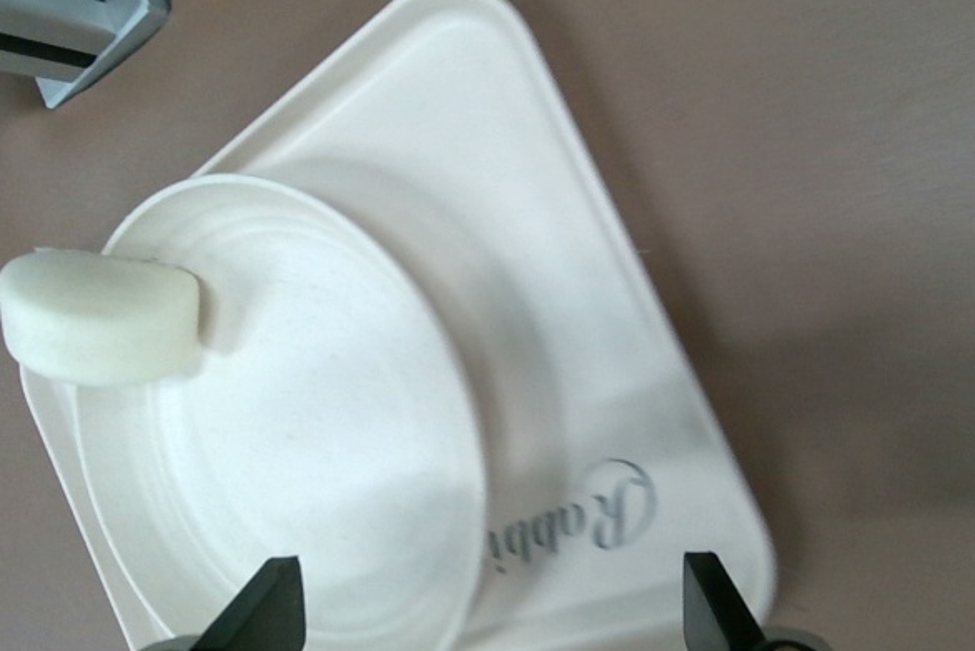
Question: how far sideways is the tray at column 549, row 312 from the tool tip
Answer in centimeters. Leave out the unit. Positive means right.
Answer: +1.5

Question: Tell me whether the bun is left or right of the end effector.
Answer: left

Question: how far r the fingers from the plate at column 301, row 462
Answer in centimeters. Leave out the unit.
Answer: 12.9

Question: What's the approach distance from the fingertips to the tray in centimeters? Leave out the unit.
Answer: 4.9

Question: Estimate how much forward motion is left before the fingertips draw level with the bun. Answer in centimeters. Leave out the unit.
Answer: 7.4

